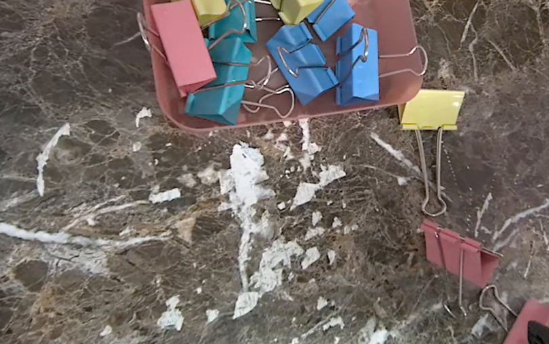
### depth from camera for pixel 412,274
[mm] No need to be exact. Answer in JSON.
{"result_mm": 345}

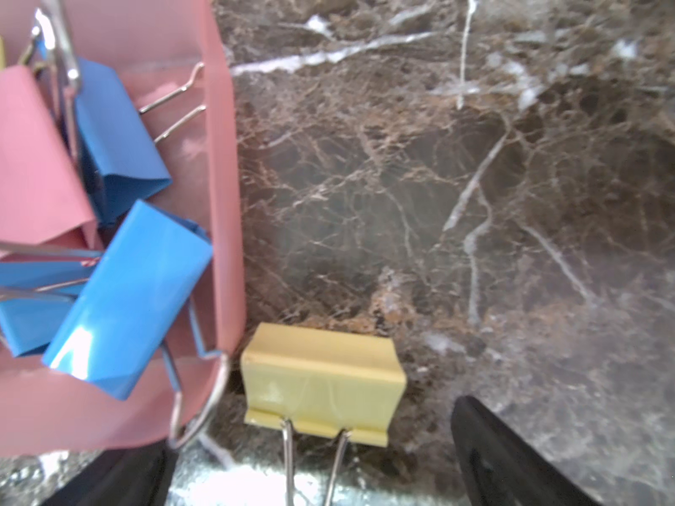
### depth from camera for pixel 556,182
[mm] No need to be exact. Answer in JSON.
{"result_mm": 119}

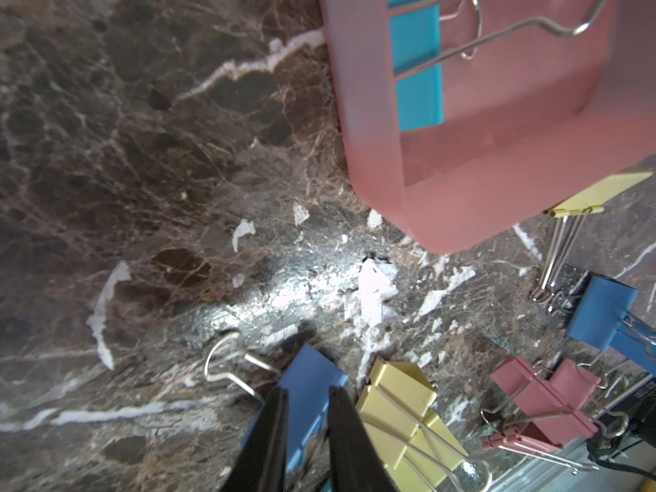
### depth from camera for pixel 187,70
[mm] No need to be exact. Answer in JSON.
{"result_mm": 84}

